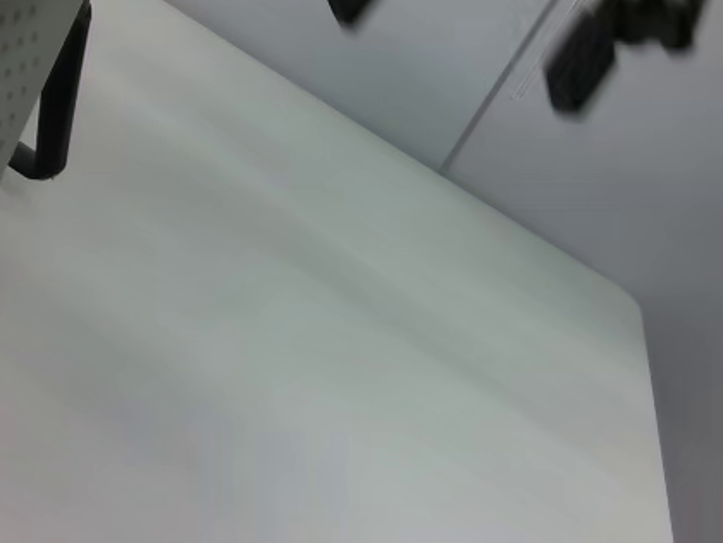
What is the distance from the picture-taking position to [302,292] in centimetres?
56.4

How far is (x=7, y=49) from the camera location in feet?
0.93

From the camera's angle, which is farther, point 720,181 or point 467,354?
point 720,181

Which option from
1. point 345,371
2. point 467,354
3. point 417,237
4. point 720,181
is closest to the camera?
point 345,371

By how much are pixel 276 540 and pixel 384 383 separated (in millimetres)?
158

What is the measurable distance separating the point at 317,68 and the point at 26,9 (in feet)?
2.03

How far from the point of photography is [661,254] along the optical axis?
0.87 metres

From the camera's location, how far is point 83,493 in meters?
0.35

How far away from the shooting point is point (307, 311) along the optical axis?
54.8 centimetres

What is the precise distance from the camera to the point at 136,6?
82.9cm

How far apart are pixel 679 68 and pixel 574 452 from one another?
0.37m

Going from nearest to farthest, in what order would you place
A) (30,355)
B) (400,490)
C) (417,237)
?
(30,355)
(400,490)
(417,237)

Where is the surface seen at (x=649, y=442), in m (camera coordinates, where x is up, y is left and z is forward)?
(-0.103, -0.172, 0.646)

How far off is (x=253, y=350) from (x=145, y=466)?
0.389ft

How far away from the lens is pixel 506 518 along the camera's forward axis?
48.4 centimetres

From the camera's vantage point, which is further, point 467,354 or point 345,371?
point 467,354

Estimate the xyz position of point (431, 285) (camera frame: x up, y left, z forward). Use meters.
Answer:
(-0.009, -0.044, 0.671)

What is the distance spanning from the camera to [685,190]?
33.48 inches

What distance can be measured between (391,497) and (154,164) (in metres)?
0.25

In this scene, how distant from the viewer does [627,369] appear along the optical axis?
0.73 metres

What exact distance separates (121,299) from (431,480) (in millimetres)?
161

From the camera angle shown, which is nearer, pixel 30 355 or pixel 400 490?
pixel 30 355

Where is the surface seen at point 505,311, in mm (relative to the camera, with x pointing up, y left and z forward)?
(-26, -94, 702)
